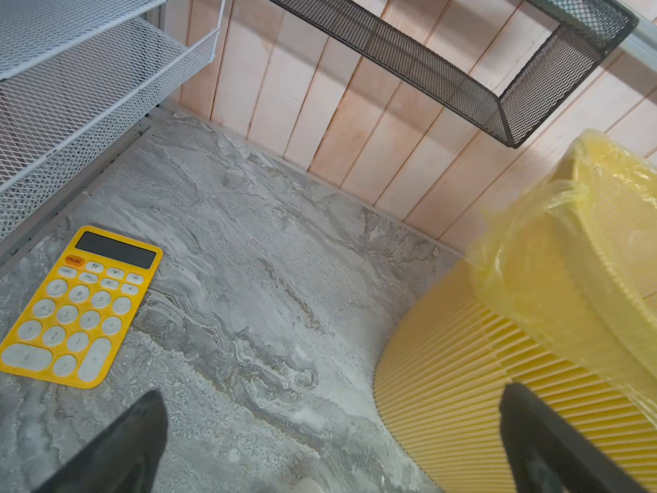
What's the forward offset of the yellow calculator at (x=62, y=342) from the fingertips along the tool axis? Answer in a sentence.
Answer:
In the gripper's forward direction, the gap from the tips to the yellow calculator measures 17cm.
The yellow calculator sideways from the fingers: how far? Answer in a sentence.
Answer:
To line the gripper up with the yellow calculator, it needs to move 24cm left.
